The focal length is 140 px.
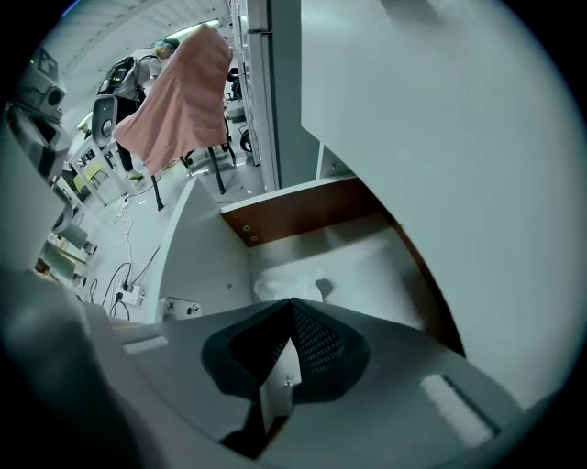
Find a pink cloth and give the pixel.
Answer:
(179,96)

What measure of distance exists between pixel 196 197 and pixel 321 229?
191 mm

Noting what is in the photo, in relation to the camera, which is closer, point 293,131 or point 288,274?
point 288,274

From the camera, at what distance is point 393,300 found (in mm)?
159

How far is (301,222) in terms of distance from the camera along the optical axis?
220mm

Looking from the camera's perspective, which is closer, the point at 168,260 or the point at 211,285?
the point at 168,260

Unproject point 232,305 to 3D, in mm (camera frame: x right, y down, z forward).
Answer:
(-75, 89, 151)

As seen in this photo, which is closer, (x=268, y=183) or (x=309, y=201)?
(x=309, y=201)

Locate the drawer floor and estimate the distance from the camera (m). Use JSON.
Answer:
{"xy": [367, 260], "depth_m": 0.196}

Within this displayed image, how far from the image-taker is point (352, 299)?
171mm

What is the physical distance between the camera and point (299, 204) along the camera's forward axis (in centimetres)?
19.2

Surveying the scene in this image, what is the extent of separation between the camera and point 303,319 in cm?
9.1

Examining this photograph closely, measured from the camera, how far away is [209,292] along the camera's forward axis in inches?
4.80

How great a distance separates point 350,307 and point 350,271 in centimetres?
5.1

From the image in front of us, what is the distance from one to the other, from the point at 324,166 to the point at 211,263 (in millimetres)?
180

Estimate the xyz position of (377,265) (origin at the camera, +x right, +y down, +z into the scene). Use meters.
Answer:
(0.127, 0.049, 0.190)

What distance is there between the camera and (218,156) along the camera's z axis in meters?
1.22

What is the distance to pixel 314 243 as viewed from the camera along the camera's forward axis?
0.23 m
